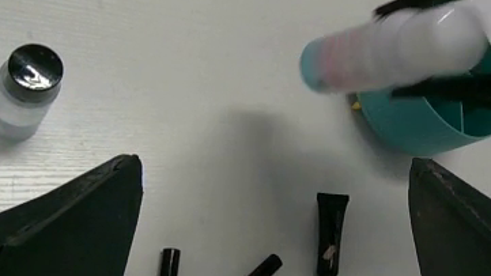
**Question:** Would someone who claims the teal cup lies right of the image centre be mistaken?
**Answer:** no

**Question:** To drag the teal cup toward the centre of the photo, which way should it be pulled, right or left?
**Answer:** left

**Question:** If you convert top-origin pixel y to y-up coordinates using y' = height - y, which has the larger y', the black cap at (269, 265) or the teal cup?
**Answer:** the teal cup

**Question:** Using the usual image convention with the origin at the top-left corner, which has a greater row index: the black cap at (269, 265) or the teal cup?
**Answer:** the black cap

